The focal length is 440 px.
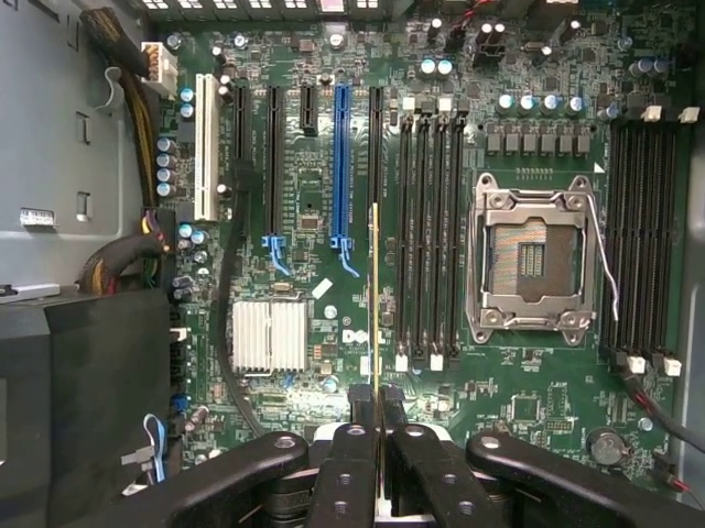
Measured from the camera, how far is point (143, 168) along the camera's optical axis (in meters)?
0.26

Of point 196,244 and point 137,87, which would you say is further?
point 196,244

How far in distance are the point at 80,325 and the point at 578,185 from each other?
10.63 inches

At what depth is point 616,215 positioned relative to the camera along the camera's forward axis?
256 mm

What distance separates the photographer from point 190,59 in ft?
0.87

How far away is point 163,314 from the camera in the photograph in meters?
0.24

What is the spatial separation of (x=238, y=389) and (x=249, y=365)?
0.061 ft

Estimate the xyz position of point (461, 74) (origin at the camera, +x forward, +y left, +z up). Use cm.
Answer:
(25.9, -6.6, 11.7)

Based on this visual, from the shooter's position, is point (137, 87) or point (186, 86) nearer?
point (137, 87)

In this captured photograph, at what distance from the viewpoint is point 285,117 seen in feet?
0.87

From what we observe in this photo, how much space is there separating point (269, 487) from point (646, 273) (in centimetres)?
25.5

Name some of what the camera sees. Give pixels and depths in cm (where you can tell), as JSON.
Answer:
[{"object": "motherboard", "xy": [320, 165], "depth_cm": 26.6}, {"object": "ram", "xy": [375, 297]}]

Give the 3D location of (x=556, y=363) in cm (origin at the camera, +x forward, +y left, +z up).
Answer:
(26.5, -12.6, -5.8)

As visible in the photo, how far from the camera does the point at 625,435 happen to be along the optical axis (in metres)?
0.27

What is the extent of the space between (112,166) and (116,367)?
0.11 meters

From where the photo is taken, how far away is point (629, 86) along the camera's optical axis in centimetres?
25.4

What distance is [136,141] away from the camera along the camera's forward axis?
0.841 ft
